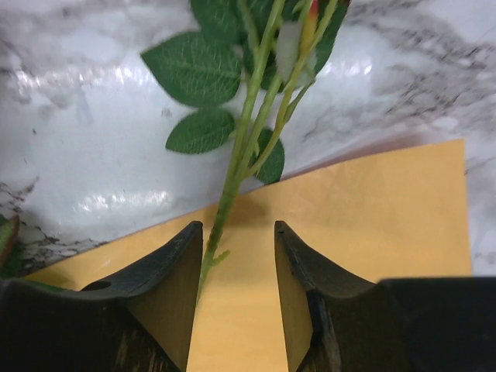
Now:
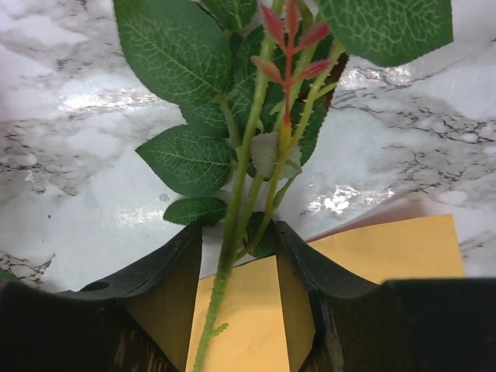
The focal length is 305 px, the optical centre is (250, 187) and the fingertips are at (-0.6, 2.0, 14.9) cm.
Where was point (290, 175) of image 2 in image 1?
[304, 83]
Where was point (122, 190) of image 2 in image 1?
[121, 102]
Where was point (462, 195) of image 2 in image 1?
[453, 121]
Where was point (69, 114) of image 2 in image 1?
[63, 5]
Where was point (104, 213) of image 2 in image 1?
[98, 130]
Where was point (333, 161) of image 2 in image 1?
[340, 80]
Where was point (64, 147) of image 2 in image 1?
[56, 48]
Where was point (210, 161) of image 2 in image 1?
[220, 70]
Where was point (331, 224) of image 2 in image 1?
[333, 147]
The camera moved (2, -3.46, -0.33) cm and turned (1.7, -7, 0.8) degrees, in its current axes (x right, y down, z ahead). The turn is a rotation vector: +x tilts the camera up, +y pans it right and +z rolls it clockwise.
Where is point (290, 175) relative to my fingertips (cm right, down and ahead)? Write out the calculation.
Match in image 1: (304, 83)
Lens distortion: small
With the camera's turn undone = (304, 83) rotated by (-1.7, 7, -0.8) degrees = (341, 89)
Disparity in y = 89 − 175 = -86 px
Pixels from centre = 89 − 187 = -98 px
Depth = (focal length × move down − pixels from centre × move ahead) / disparity = (305 × (-3.46) − (-98) × (-0.33)) / (-86) = (-1055.3 − 32.34) / (-86) = -1087.64 / (-86) = 12.6 cm
Right of the camera = (x − centre x) × depth / focal length = (290 − 250) × 12.6 / 305 = 1.7 cm
Down from the camera = (y − centre y) × depth / focal length = (175 − 187) × 12.6 / 305 = -0.5 cm
From the fingertips = (right, down, depth) − fingertips = (1.7, -0.5, 12.6) − (-0.6, 2.0, 14.9) = (2.3, -2.5, -2.3) cm
Between the fingers? no
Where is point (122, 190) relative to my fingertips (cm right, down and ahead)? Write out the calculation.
Match in image 1: (121, 102)
Lens distortion: small
With the camera's turn undone = (121, 102) rotated by (-1.7, 7, -0.8) degrees = (163, 117)
Disparity in y = 117 − 190 = -73 px
Pixels from centre = 117 − 187 = -70 px
Depth = (focal length × move down − pixels from centre × move ahead) / disparity = (305 × (-3.46) − (-70) × (-0.33)) / (-73) = (-1055.3 − 23.1) / (-73) = -1078.4 / (-73) = 14.8 cm
Right of the camera = (x − centre x) × depth / focal length = (122 − 250) × 14.8 / 305 = -6.2 cm
Down from the camera = (y − centre y) × depth / focal length = (190 − 187) × 14.8 / 305 = 0.1 cm
From the fingertips = (right, down, depth) − fingertips = (-6.2, 0.1, 14.8) − (-0.6, 2.0, 14.9) = (-5.6, -1.9, -0.1) cm
Between the fingers? no
